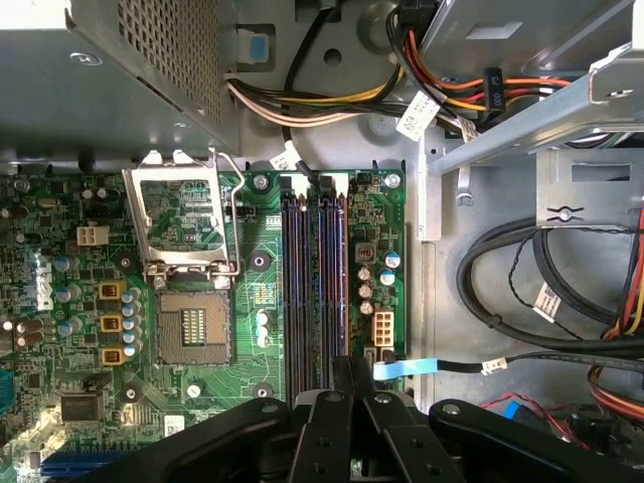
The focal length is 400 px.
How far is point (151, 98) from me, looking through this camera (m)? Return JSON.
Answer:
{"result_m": 0.118}
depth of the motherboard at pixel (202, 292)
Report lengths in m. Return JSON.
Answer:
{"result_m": 0.220}
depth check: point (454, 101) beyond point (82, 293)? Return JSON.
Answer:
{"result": false}
